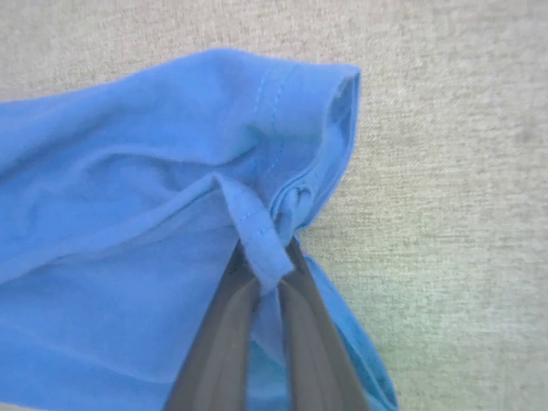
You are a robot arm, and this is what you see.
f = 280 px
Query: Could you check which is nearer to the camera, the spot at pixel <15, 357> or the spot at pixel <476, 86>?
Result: The spot at pixel <476, 86>
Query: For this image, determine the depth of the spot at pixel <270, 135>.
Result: Around 86 mm
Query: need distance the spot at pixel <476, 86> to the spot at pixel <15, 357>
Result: Around 206 mm
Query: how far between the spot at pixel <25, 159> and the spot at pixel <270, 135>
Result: Around 100 mm
